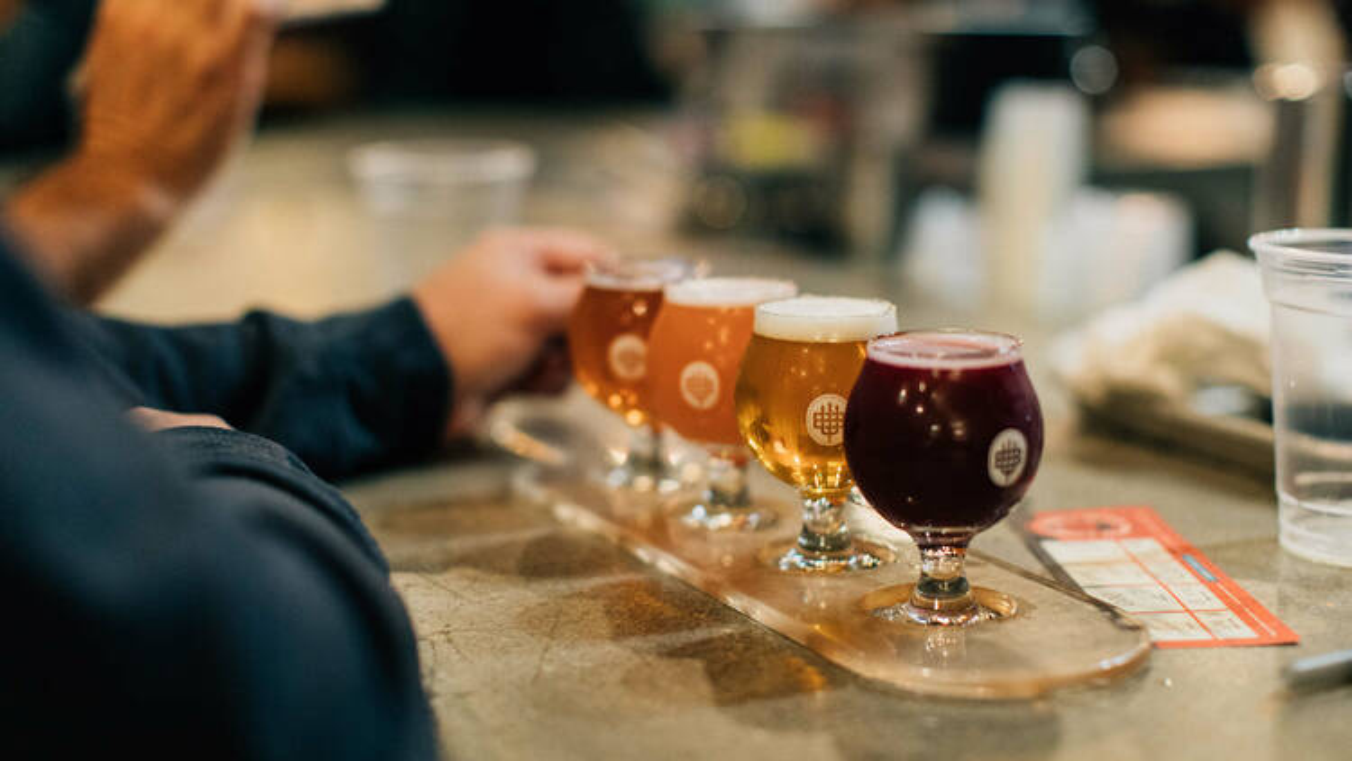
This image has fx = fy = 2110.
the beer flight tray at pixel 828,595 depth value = 81.0 centimeters
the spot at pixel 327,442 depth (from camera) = 102.1 centimeters
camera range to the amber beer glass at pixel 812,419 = 81.2 centimeters
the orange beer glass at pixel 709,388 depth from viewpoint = 88.5 centimeters
